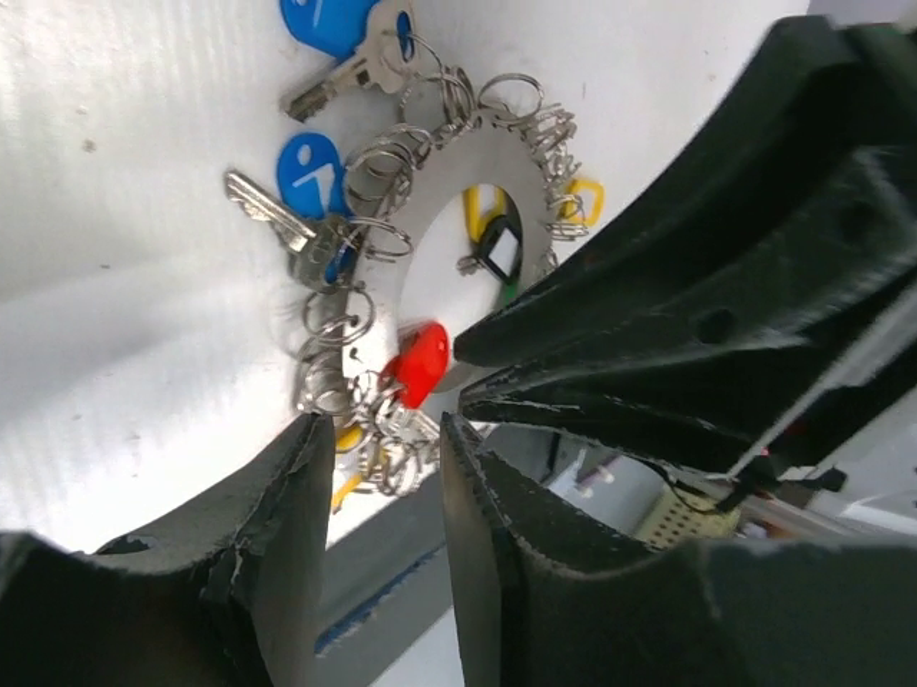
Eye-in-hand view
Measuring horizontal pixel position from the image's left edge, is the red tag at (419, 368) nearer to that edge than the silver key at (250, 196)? no
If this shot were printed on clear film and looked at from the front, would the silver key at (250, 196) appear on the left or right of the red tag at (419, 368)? left
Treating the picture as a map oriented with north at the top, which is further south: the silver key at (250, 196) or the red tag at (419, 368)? the red tag
